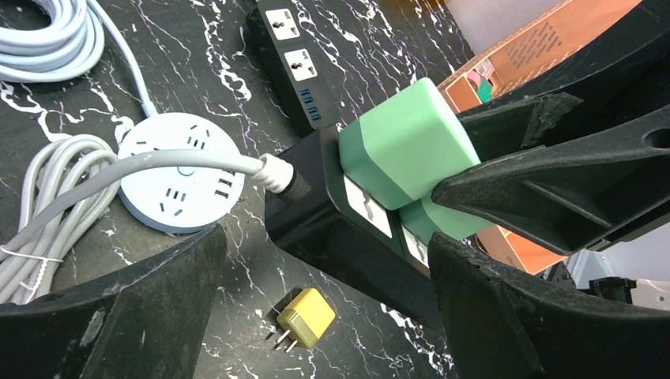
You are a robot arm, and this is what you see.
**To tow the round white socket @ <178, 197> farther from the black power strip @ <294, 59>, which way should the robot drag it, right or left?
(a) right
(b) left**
b

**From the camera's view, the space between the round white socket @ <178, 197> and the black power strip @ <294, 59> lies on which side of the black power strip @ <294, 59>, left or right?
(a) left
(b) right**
a

